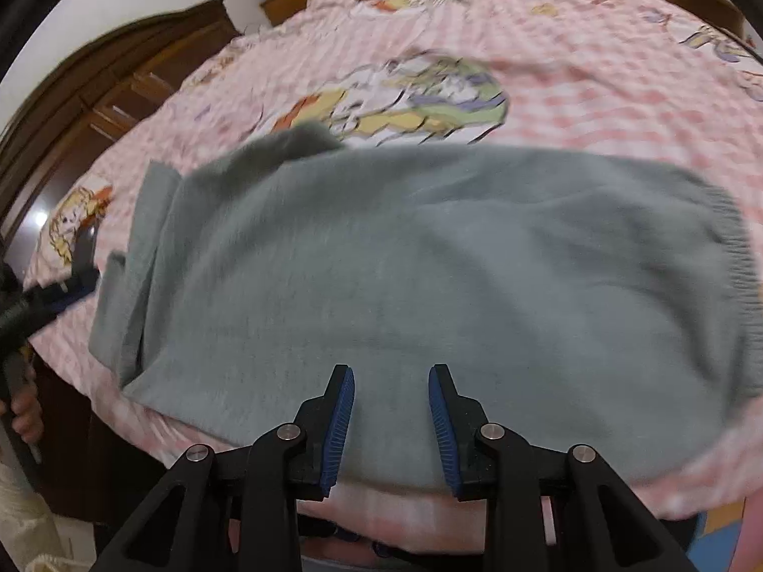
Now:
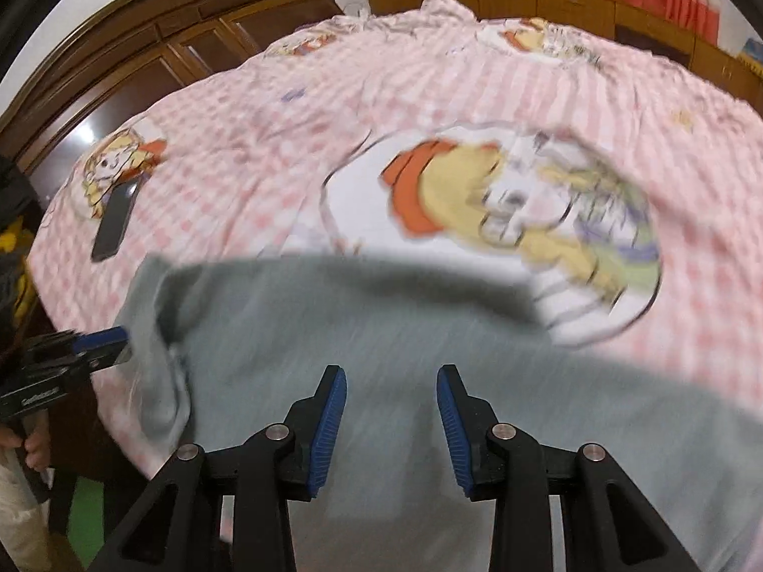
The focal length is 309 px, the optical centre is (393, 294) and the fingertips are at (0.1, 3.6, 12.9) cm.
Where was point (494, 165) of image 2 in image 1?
[343, 93]
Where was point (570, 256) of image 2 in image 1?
[400, 120]
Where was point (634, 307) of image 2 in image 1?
[473, 134]
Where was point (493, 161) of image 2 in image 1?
[342, 91]
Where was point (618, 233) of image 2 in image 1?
[457, 96]
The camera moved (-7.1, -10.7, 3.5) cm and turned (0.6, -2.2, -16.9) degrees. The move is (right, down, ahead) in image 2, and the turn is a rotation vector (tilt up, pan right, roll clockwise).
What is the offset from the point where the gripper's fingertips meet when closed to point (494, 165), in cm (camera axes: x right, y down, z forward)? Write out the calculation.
Match in image 1: (343, 93)
Lens distortion: too large to triangulate
Depth: about 25.5 cm
Right of the camera: about 9.2 cm
Down from the camera: about -11.9 cm
Offset = (right, down, depth) - fingertips = (9.2, -11.9, 25.5) - (0.1, 3.6, 12.9) = (9.1, -15.5, 12.6) cm
Between the fingers? no
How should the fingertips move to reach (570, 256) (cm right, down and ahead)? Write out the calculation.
Match in image 1: (400, 120)
Lens distortion: too large to triangulate
Depth: about 19.4 cm
Right of the camera: about 12.7 cm
Down from the camera: about -2.7 cm
Offset = (right, down, depth) - fingertips = (12.7, -2.7, 19.4) - (0.1, 3.6, 12.9) = (12.6, -6.3, 6.5) cm
Between the fingers? no
